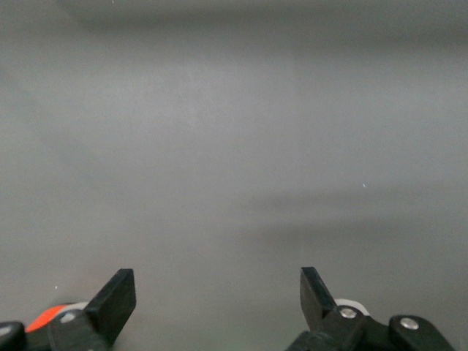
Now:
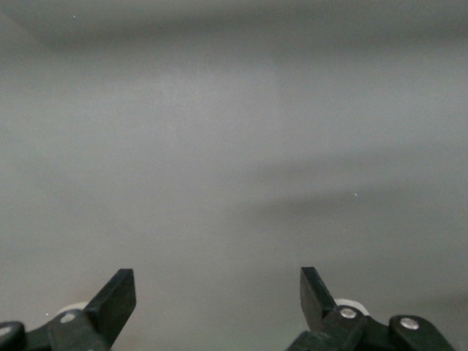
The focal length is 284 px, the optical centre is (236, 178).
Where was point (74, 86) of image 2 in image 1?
[105, 65]
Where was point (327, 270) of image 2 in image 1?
[334, 260]
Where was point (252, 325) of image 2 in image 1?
[257, 311]
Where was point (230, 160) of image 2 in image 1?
[247, 145]
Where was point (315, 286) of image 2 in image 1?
on the gripper
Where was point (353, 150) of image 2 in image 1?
[364, 142]
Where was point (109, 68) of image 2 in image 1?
[140, 50]
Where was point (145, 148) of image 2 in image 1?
[167, 128]
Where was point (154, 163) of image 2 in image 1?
[174, 143]
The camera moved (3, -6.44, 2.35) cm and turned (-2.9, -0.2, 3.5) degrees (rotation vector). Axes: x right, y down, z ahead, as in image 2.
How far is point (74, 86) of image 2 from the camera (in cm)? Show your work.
In image 1: (105, 65)
Lens distortion: small
Without the rotation = (105, 65) rotated by (2.9, 0.2, -3.5) degrees = (96, 57)
Parallax in y = 57 - 86 = -29 px
Pixels from centre = 57 - 178 = -121 px
Depth = (focal length * move down - pixels from centre * move ahead) / parallax = (284 * (-6.44) - (-121) * 2.35) / (-29) = (-1828.96 - (-284.35)) / (-29) = -1544.61 / (-29) = 53.3 cm
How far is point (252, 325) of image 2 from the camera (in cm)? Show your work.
In image 1: (257, 311)
Lens distortion: small
Without the rotation = (257, 311) rotated by (2.9, 0.2, -3.5) degrees = (265, 292)
Parallax in y = 292 - 325 = -33 px
Pixels from centre = 292 - 178 = 114 px
Depth = (focal length * move down - pixels from centre * move ahead) / parallax = (284 * (-6.44) - 114 * 2.35) / (-33) = (-1828.96 - 267.9) / (-33) = -2096.86 / (-33) = 63.5 cm
